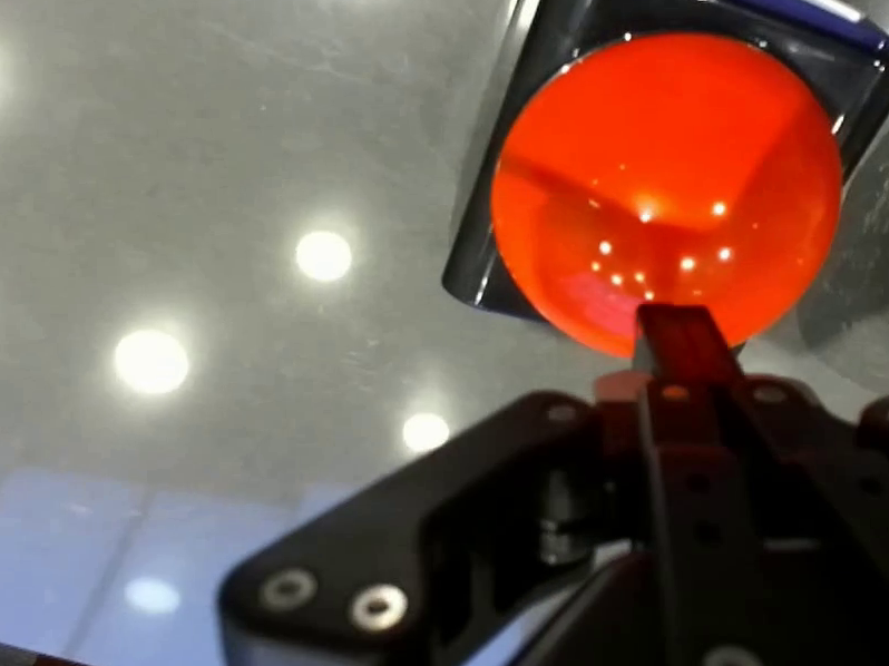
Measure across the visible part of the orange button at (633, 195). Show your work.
Actual span: about 8.3 cm
Edges: (492, 213), (840, 171)
Apparent span = sqrt((840 - 492)^2 + (213 - 171)^2) = 351 px
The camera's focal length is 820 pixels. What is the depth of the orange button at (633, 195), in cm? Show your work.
Depth = focal length * actual span / apparent span = 820 * 8.3 / 351 = 19.4 cm
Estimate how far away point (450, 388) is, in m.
0.356
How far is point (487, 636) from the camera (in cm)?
10.9
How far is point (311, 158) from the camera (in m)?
0.298
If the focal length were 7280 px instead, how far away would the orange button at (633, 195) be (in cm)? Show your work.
Depth = focal length * actual span / apparent span = 7280 * 8.3 / 351 = 172.1 cm
